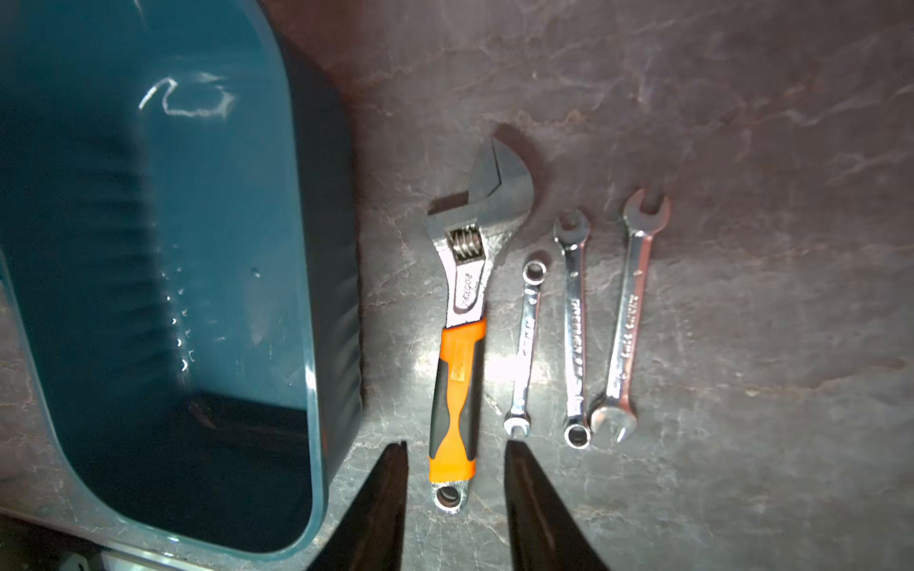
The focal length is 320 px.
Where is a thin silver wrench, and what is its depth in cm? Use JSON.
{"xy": [569, 234], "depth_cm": 15.9}
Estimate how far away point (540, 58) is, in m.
0.146
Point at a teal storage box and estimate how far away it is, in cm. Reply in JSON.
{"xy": [179, 217], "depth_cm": 20.3}
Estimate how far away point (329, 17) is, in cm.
16.1
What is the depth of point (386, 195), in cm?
17.5
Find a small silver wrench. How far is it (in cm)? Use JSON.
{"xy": [610, 409], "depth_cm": 17.1}
